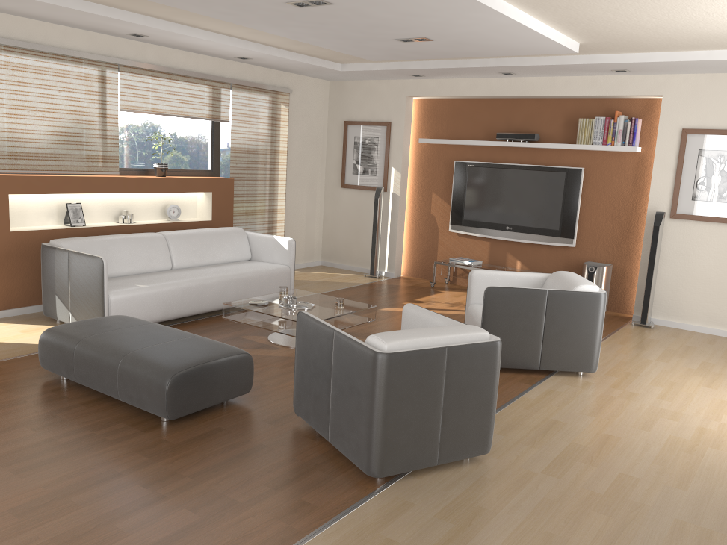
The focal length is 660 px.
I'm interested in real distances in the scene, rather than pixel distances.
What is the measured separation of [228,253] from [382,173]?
262 centimetres

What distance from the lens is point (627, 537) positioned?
2.81m

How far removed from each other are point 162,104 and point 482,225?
3.88 metres

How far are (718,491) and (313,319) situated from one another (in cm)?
221

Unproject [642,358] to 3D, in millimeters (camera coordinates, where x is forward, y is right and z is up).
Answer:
(5546, 2348, -725)

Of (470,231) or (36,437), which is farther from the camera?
(470,231)

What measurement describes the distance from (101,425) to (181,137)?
4.46 metres

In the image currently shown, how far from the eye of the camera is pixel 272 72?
316 inches

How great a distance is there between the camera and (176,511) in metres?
2.81

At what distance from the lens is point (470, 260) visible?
8.02m

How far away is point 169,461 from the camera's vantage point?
3253 millimetres

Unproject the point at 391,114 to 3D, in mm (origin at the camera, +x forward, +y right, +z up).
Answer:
(8429, 361, 2007)

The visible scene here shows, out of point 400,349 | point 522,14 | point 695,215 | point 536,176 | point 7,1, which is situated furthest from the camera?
point 536,176

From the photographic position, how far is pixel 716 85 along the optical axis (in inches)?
249

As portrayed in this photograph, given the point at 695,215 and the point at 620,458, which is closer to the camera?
the point at 620,458

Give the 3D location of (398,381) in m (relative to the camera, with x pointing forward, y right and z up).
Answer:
(3.04, 0.16, -0.50)

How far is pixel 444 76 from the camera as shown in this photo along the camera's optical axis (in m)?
7.75

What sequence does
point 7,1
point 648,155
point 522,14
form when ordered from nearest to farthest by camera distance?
point 522,14, point 7,1, point 648,155

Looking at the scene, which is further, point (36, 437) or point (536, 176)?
point (536, 176)

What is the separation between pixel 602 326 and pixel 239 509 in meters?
3.11

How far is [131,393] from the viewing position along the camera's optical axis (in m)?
3.72

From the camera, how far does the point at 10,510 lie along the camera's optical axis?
2750mm

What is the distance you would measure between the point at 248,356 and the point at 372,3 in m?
2.40
